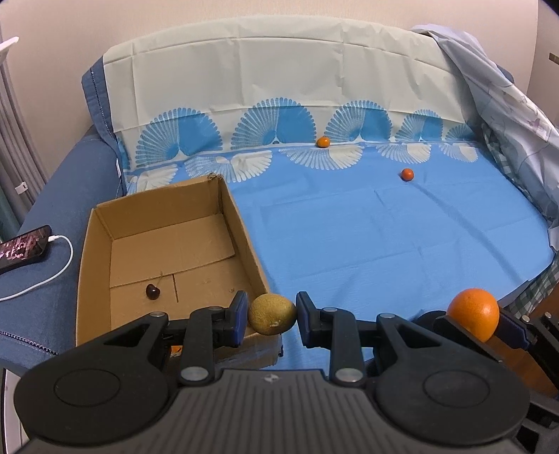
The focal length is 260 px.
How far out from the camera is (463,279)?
0.459 meters

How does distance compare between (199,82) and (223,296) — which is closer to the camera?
(223,296)

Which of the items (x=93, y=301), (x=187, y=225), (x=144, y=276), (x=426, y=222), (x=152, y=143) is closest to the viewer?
(x=93, y=301)

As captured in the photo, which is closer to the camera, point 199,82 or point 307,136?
point 199,82

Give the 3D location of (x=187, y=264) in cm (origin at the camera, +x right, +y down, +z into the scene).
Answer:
(-17.1, 7.0, 46.6)

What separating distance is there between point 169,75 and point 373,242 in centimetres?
67.5

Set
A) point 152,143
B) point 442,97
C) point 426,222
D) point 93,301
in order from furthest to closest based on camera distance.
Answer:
1. point 442,97
2. point 152,143
3. point 426,222
4. point 93,301

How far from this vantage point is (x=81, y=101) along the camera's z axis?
0.660m

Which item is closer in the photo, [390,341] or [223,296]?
[390,341]

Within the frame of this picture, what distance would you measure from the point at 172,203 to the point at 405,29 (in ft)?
3.454

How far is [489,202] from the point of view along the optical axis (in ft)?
2.086

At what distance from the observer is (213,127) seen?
0.701 m

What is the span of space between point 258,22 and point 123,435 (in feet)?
2.686

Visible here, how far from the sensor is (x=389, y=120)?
0.811 metres

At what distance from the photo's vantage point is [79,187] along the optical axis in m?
0.459

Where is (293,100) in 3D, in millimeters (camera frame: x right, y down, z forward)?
(44, -378, 718)

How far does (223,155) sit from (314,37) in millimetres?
456

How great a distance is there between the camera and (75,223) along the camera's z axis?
39.7 centimetres

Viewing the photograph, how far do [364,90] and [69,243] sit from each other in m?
0.881

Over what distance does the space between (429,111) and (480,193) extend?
0.372 meters

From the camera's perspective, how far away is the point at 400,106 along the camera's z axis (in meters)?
0.790

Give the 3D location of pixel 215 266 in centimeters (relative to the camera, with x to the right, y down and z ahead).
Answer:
(-11.6, 7.1, 46.6)

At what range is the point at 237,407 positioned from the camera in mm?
48
